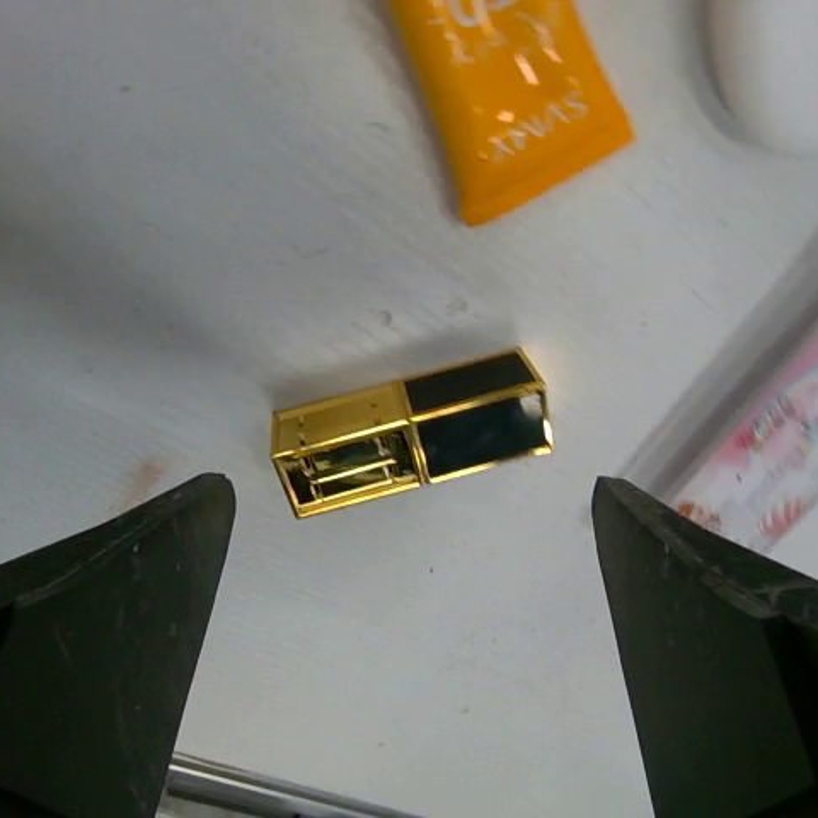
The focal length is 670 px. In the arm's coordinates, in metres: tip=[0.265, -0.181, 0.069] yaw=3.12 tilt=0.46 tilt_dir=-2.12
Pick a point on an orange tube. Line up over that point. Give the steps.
Orange tube: pixel (527, 111)
Going straight down, the gripper lands at: (385, 424)
Gap right in the picture ~ 0.035 m
Gap up in the picture ~ 0.075 m
Picture right, in the arm's axes = (cos(yaw), sin(yaw)) = (cos(3.12), sin(3.12)) = (-1.000, 0.022)
Picture up, in the arm's axes = (-sin(yaw), cos(yaw)) = (-0.022, -1.000)
Move = gap right * picture right + gap up * picture up = 0.035 * (-1.000, 0.022) + 0.075 * (-0.022, -1.000) = (-0.037, -0.074) m
Target = tip + move = (0.265, -0.181) + (-0.037, -0.074) = (0.228, -0.255) m
Distance to move = sqrt((-0.037)**2 + (-0.074)**2) = 0.083 m
Lined up before moving (within 0.02 m)? 0.083 >= 0.02, so no
